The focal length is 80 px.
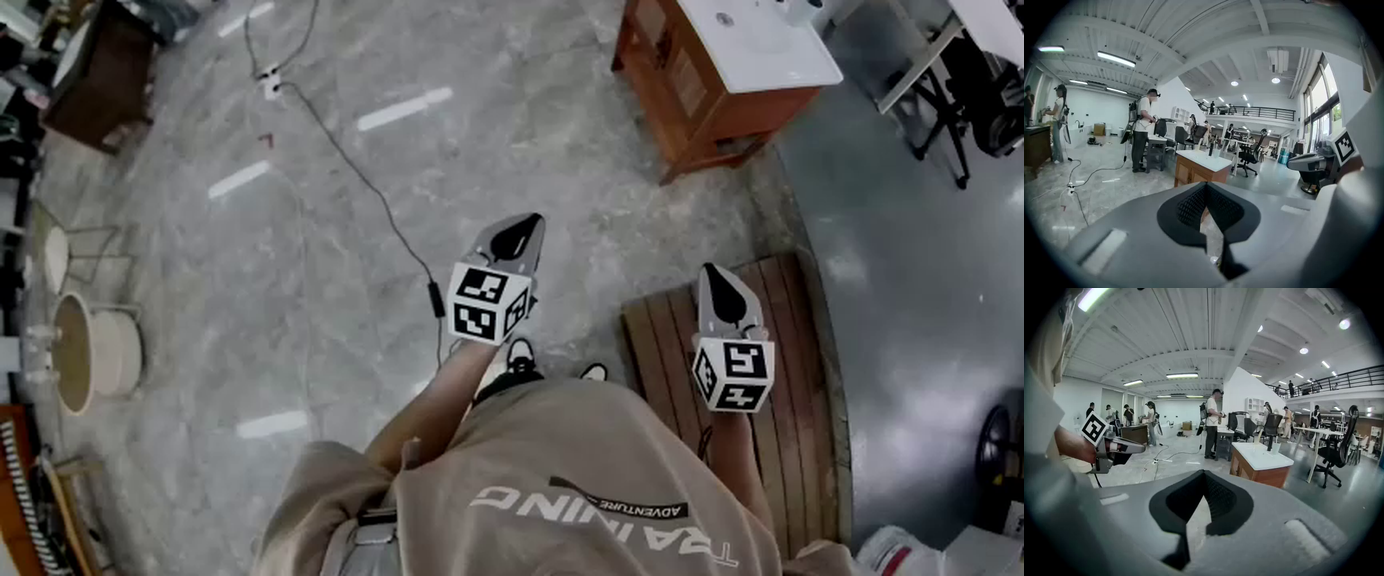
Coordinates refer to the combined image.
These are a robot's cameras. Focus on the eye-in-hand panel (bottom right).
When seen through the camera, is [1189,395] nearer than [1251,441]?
No

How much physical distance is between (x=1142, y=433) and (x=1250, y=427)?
3199 millimetres

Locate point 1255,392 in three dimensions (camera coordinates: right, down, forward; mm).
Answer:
(2614, -1859, 3759)

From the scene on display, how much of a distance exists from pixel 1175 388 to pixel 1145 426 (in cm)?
301.5

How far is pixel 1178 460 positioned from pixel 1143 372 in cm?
354.2

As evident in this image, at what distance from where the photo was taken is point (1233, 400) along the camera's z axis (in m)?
3.73

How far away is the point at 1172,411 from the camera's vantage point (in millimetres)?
5100

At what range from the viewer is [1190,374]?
253.1cm

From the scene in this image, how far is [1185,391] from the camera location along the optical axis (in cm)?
476.3

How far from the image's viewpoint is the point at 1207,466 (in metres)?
1.78

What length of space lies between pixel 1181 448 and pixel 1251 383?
4.44 m

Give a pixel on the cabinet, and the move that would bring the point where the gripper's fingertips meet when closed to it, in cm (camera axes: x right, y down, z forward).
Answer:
(1259,472), offset (40.8, 25.6, 40.2)

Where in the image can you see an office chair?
(1336, 454)

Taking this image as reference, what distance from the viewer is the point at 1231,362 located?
6.305 ft

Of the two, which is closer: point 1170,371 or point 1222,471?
point 1222,471

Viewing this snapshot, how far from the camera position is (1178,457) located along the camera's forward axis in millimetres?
2150

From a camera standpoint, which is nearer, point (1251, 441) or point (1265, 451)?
point (1265, 451)

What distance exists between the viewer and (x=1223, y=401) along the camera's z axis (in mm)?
3250

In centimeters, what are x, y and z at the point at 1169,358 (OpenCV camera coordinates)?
(-90.6, -185.4, 173.9)
